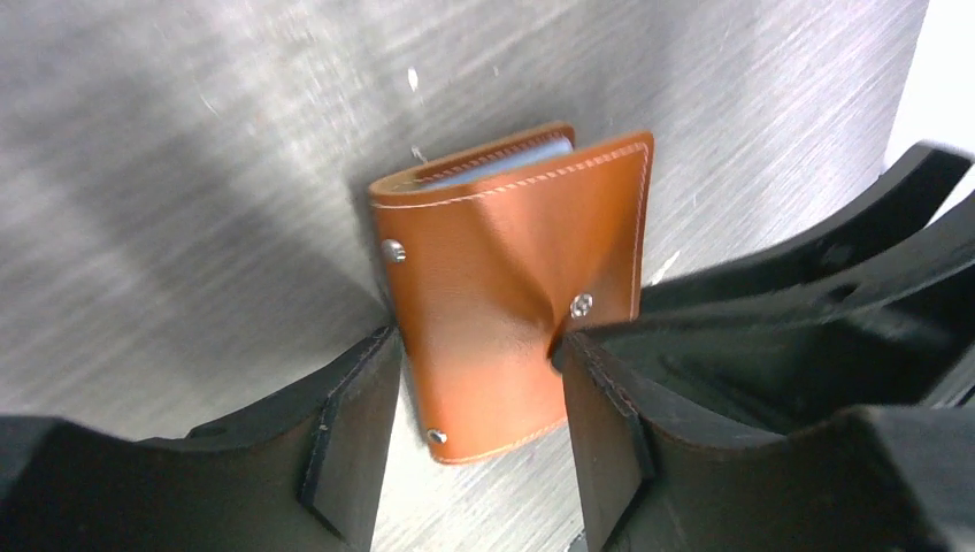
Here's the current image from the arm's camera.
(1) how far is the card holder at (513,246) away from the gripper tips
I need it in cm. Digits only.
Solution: 3.4
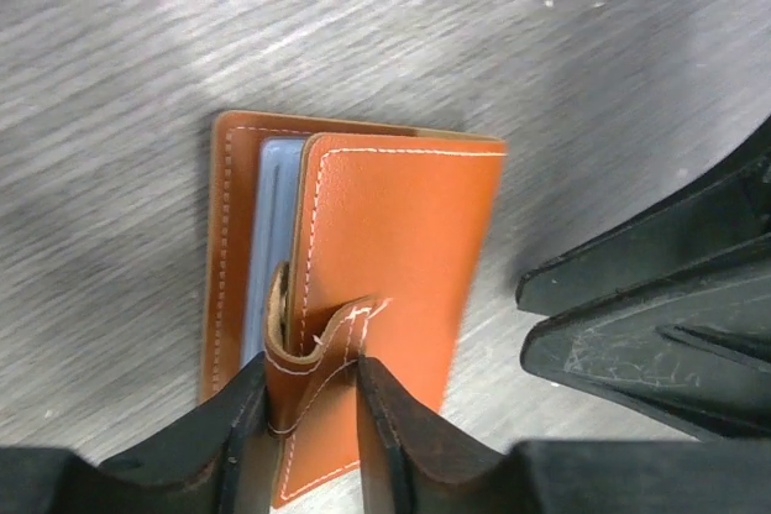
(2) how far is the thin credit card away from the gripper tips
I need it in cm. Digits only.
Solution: 5.9
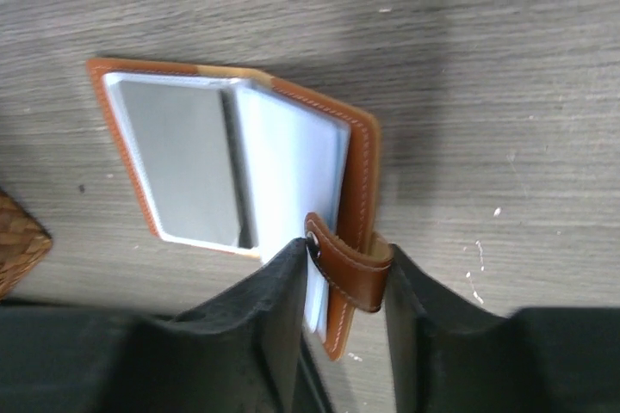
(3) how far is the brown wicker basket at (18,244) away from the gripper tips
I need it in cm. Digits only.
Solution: 23.9
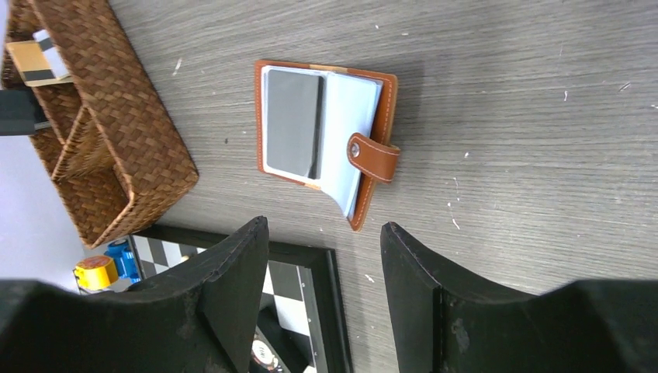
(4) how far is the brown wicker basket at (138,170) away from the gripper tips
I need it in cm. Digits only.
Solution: 27.2
